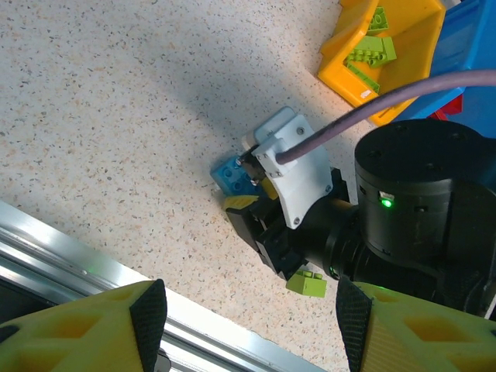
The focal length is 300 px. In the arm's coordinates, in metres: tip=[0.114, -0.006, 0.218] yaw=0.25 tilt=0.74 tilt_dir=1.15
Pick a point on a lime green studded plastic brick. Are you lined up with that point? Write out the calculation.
Lime green studded plastic brick: at (307, 283)
Where the gripper would land if lowered vertically: (141, 239)
Offset right in the image: about 0.166 m
Offset up in the image: about -0.052 m
Image right, in the arm's axes = (cos(yaw), sin(yaw)) = (cos(0.25), sin(0.25)) = (0.969, 0.247)
Image up, in the arm's axes = (-sin(yaw), cos(yaw)) = (-0.247, 0.969)
Move = offset right * image right + offset up * image up = 0.166 * (0.969, 0.247) + (-0.052) * (-0.247, 0.969) = (0.174, -0.009) m
Goal = tip + move = (0.114, -0.006) + (0.174, -0.009) = (0.288, -0.015) m
Length of the move = sqrt(0.174^2 + (-0.009)^2) = 0.174 m
Lined up (within 0.02 m)? 0.174 >= 0.02, so no
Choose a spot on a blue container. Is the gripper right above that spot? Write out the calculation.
Blue container: at (466, 46)
Where the gripper would land if lowered vertically: (141, 239)
Offset right in the image: about 0.367 m
Offset up in the image: about 0.231 m
Image right, in the arm's axes = (cos(yaw), sin(yaw)) = (cos(0.25), sin(0.25)) = (0.969, 0.247)
Image up, in the arm's axes = (-sin(yaw), cos(yaw)) = (-0.247, 0.969)
Move = offset right * image right + offset up * image up = 0.367 * (0.969, 0.247) + 0.231 * (-0.247, 0.969) = (0.299, 0.314) m
Goal = tip + move = (0.114, -0.006) + (0.299, 0.314) = (0.413, 0.308) m
Length of the move = sqrt(0.299^2 + 0.314^2) = 0.434 m
Lined up (within 0.02 m)? 0.434 >= 0.02, so no
